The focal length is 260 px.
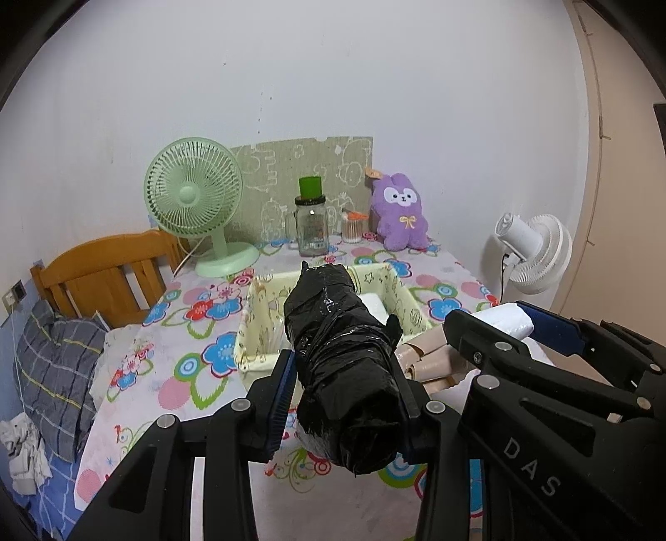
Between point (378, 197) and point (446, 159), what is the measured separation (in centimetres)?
27.6

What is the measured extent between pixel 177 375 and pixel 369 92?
768 mm

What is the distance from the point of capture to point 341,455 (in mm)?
67

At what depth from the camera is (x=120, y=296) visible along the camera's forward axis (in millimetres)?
697

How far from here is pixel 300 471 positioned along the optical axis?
8.32 inches

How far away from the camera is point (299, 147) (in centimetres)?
60.1

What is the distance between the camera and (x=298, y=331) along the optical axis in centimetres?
11.6

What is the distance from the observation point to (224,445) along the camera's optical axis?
55mm

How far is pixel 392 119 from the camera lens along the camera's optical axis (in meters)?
0.581

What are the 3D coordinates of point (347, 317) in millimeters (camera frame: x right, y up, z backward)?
(5, -11, -107)

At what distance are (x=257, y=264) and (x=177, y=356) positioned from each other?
0.311 meters

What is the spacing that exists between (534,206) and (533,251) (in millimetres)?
308

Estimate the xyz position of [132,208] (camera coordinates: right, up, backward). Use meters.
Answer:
(-0.633, 0.257, -0.579)

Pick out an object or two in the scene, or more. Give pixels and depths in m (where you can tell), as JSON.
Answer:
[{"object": "glass jar", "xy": [312, 229]}, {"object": "green fan", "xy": [196, 208], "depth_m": 0.430}, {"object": "black plastic-wrapped roll", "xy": [341, 358], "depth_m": 0.090}, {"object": "yellow fabric box", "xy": [250, 333], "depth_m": 0.269}, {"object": "small cup", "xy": [354, 227], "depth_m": 0.655}, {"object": "purple plush toy", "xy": [402, 217], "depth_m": 0.606}]

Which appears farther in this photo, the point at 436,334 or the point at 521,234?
the point at 521,234

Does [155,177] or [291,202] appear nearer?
[155,177]

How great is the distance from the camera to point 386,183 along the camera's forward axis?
0.635 m
